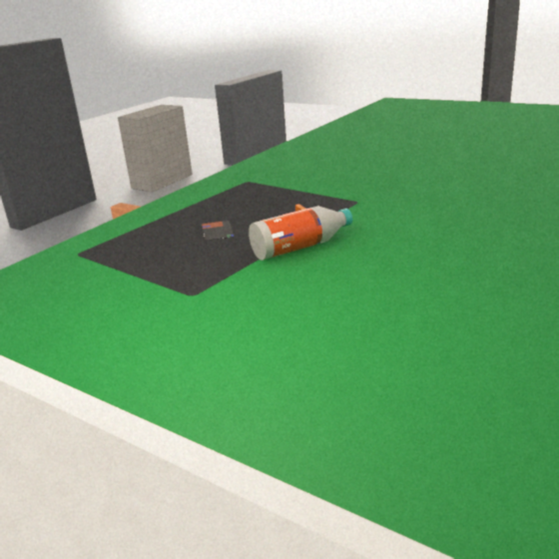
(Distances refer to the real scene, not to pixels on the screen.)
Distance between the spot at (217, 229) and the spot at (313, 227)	9.0 inches
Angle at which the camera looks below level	27°
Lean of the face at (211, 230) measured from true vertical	90°
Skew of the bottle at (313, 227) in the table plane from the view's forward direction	64°
